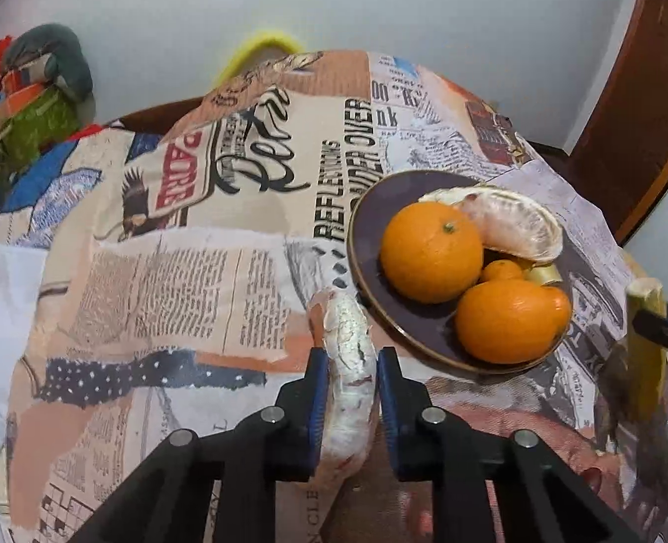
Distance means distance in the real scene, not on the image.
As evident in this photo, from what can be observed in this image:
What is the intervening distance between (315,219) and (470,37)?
158.6cm

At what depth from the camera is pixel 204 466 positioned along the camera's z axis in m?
0.06

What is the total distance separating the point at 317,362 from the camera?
0.355ft

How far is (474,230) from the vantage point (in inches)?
6.98

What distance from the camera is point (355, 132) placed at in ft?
1.27

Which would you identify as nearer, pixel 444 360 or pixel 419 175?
pixel 444 360

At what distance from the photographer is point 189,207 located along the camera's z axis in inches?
8.92

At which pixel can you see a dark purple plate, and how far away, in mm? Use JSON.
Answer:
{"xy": [370, 239], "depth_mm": 211}

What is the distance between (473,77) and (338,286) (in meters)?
1.71

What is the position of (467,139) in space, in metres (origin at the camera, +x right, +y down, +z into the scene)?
(0.190, -0.194, 0.382)

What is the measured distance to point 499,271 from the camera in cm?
18.9

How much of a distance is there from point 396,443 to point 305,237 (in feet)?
0.55

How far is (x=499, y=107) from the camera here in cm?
145.8

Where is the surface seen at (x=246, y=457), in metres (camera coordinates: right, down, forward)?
(-0.022, 0.044, 0.062)

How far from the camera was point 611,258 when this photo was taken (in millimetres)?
272

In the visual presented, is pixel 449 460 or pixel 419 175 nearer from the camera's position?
pixel 449 460

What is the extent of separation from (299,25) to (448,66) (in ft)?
2.55

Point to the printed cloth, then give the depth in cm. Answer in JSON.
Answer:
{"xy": [156, 269], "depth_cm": 18.9}

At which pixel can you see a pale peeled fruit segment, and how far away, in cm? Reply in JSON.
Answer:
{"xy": [350, 357], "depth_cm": 11.9}

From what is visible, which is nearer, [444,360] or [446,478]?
[446,478]
